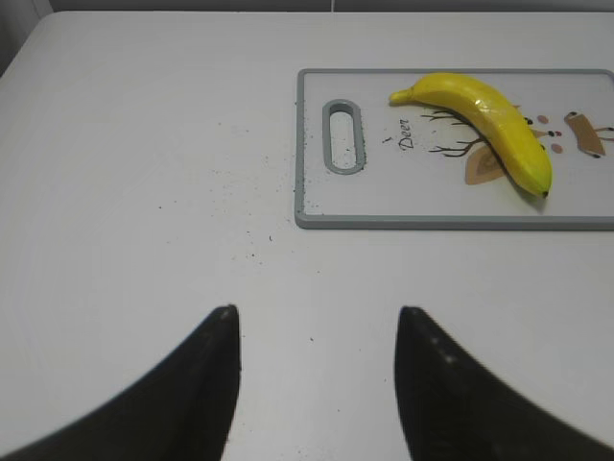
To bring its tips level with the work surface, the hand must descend 21.5 cm.
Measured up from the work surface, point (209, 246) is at 0.0 cm.
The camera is 32.9 cm above the work surface.
